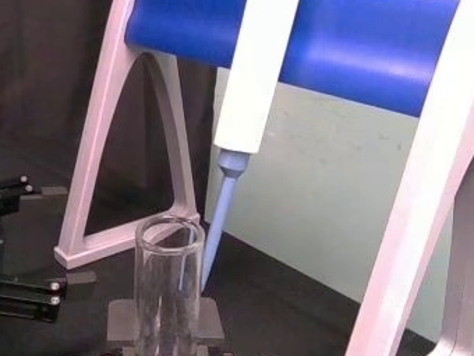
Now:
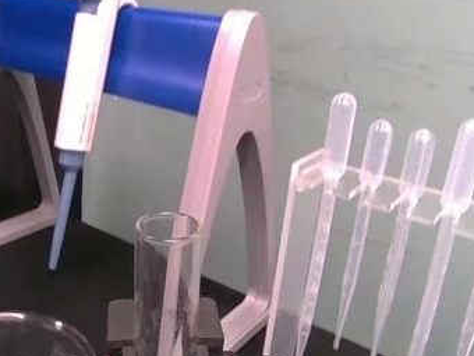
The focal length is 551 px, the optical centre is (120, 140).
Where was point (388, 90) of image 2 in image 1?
out of view
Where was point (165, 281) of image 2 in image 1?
moved
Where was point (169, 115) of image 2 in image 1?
[314, 111]
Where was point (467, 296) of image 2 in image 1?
out of view
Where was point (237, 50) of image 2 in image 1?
out of view
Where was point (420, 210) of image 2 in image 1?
out of view
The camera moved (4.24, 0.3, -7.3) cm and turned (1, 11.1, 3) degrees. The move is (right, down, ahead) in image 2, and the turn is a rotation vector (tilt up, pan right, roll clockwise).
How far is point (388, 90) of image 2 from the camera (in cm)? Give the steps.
Same point in image 1: out of view, so can't triangulate
Depth ≈ 69.2 cm
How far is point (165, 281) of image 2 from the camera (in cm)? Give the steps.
Same point in image 1: it moved, so can't triangulate
Depth ≈ 13.8 cm
